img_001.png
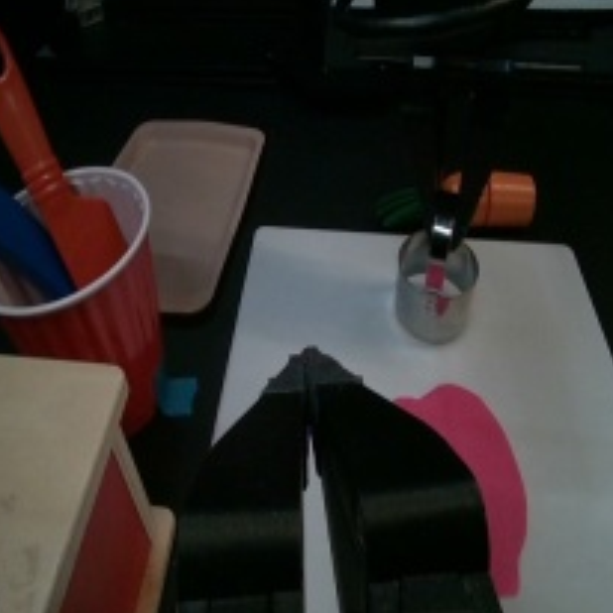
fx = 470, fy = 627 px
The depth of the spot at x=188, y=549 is 0.070m.
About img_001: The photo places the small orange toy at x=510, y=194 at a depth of 0.390m.
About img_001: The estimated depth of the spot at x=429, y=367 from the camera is 0.324m.
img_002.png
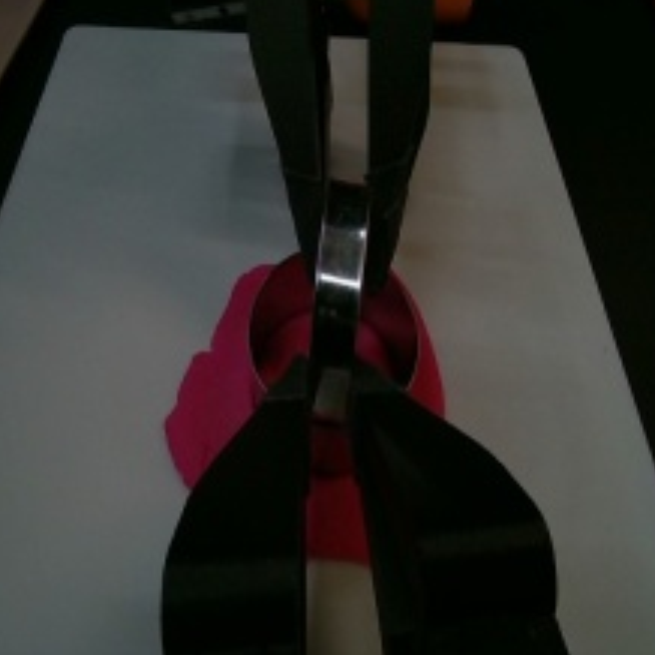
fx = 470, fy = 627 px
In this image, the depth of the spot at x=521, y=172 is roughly 0.206m.
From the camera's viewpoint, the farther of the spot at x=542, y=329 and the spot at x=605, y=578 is the spot at x=542, y=329.
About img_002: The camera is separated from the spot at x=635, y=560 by 0.148m.
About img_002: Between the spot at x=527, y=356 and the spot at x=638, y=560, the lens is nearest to the spot at x=638, y=560.
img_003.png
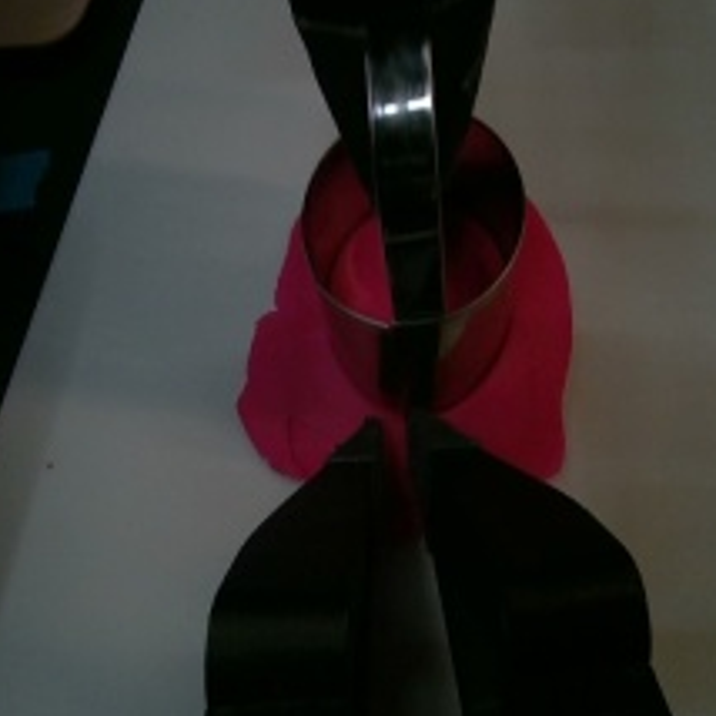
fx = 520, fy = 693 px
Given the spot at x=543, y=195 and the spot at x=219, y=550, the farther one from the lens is the spot at x=543, y=195.
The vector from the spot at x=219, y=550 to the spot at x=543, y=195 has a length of 0.138m.
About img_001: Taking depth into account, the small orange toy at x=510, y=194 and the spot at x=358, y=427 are 0.347m apart.
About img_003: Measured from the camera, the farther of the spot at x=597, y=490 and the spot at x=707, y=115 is the spot at x=707, y=115.
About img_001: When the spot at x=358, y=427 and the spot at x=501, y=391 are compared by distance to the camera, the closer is the spot at x=358, y=427.
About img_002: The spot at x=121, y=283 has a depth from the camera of 0.174m.
